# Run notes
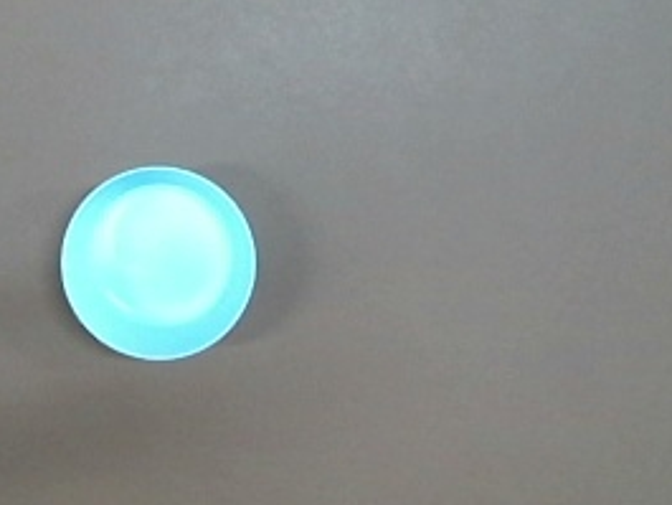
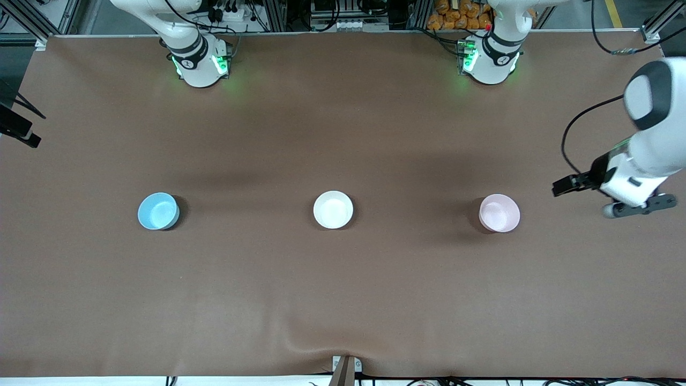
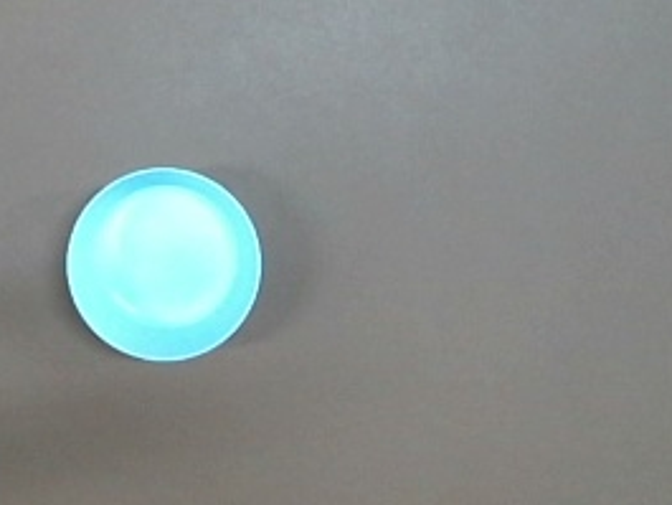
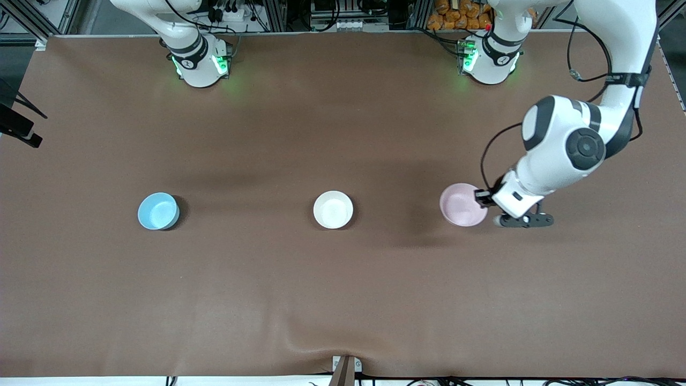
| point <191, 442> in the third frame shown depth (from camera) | 659 millimeters |
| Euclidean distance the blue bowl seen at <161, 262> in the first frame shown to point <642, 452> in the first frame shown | 345 millimeters |
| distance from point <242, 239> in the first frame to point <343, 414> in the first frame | 140 millimeters |
